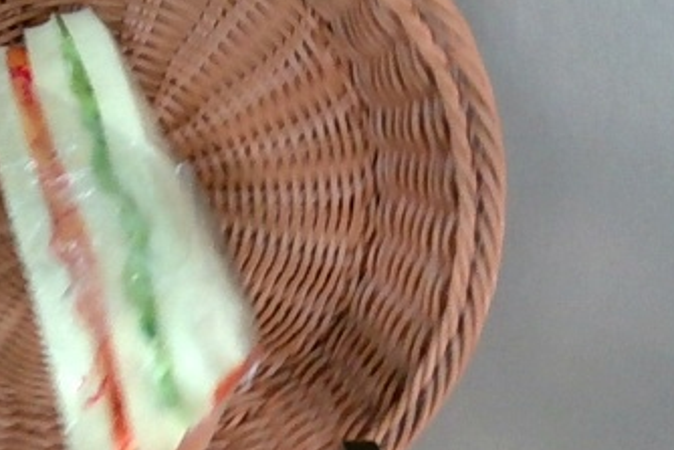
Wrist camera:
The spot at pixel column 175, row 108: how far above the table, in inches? approximately 0.6 inches
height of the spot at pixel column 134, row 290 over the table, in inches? approximately 3.9 inches
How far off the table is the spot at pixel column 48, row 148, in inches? approximately 2.6 inches
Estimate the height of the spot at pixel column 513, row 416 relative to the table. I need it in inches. approximately 0.0 inches
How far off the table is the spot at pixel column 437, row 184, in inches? approximately 1.7 inches
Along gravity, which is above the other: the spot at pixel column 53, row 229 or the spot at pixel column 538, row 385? the spot at pixel column 53, row 229
